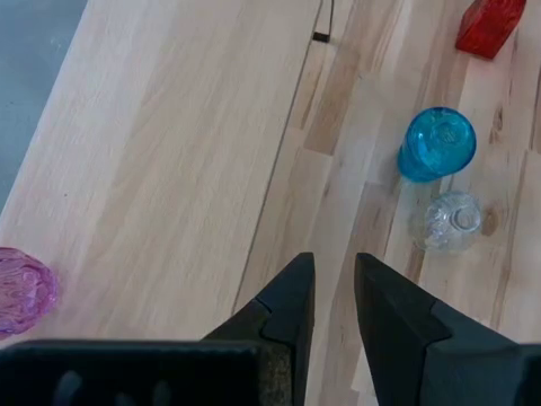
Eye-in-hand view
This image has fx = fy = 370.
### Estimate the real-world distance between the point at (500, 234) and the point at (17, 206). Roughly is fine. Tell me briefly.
The Euclidean distance from the point at (500, 234) to the point at (17, 206) measures 48 cm.

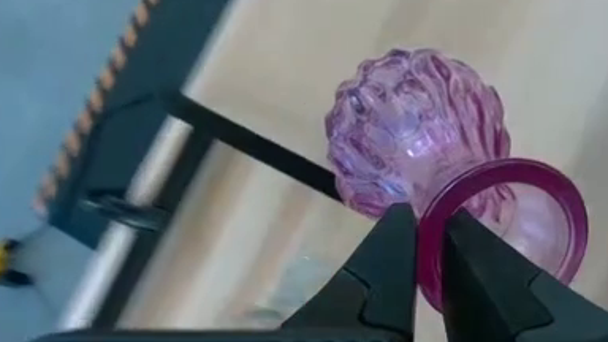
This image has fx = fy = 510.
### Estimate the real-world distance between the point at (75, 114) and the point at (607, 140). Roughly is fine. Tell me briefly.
The Euclidean distance from the point at (75, 114) to the point at (607, 140) measures 137 cm.

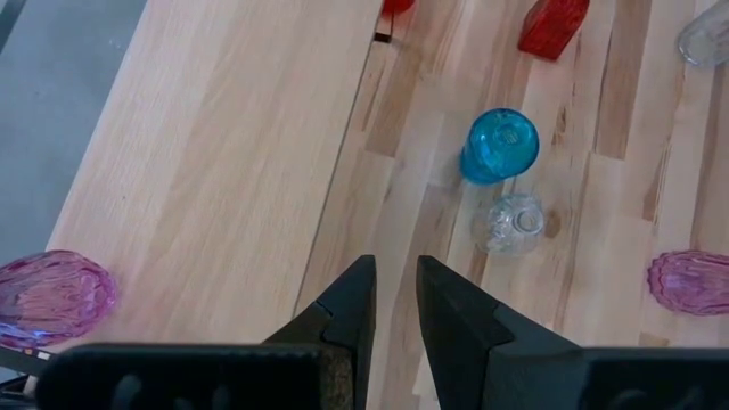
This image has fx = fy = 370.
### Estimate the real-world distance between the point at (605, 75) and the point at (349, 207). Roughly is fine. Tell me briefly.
The Euclidean distance from the point at (605, 75) to the point at (349, 207) measures 36 cm.

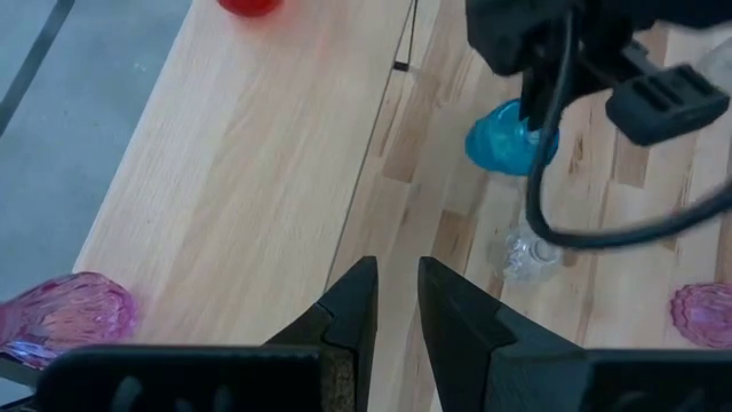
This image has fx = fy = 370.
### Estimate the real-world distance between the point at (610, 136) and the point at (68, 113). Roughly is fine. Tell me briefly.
The Euclidean distance from the point at (610, 136) to the point at (68, 113) measures 177 cm.

